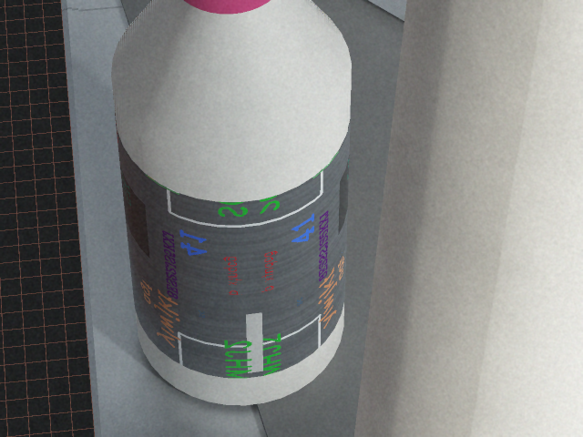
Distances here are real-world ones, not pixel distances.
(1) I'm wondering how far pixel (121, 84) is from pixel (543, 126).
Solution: Best guess: 274 millimetres.
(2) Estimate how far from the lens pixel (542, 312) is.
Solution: 340 millimetres, roughly.
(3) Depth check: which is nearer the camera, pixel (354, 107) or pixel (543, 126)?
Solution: Pretty sure it's pixel (543, 126).
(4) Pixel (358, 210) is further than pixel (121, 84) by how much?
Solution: 126 millimetres farther.
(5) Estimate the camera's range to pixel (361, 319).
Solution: 681 millimetres from the camera.
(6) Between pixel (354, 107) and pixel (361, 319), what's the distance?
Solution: I get 84 millimetres.
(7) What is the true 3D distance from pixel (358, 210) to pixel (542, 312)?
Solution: 367 millimetres or so.
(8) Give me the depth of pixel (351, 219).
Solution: That's 703 millimetres.
